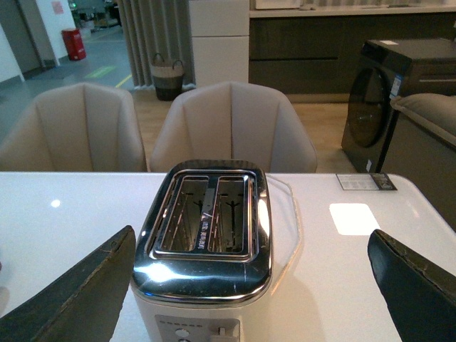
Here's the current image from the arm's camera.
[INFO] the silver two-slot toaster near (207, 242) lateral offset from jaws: Left: 31 millimetres
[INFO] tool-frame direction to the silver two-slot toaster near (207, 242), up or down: Down
